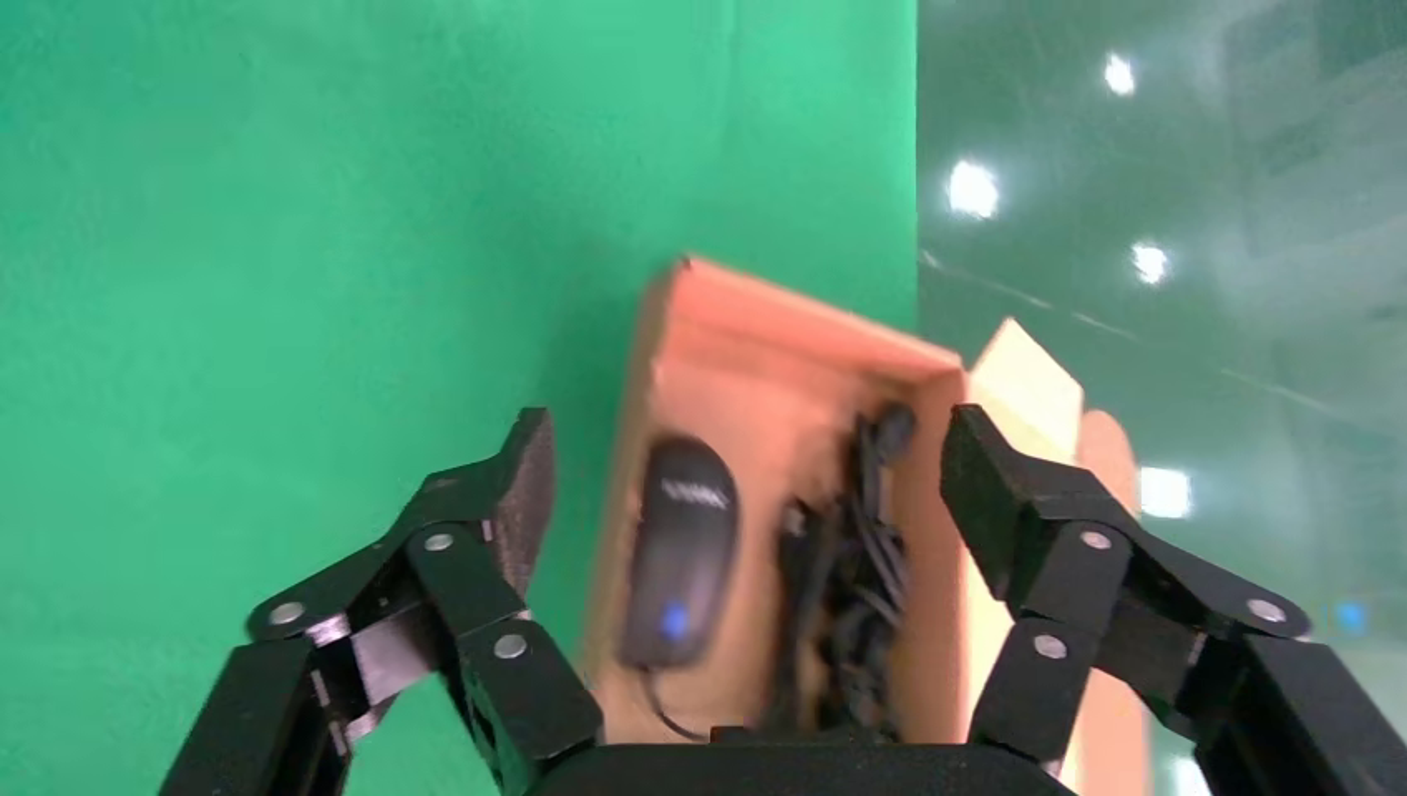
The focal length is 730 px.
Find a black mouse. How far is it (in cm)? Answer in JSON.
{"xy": [676, 546], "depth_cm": 31.5}
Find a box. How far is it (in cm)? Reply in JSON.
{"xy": [730, 357], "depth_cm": 38.6}
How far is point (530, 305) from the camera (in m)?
0.343
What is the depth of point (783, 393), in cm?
39.9
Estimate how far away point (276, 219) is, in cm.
29.7
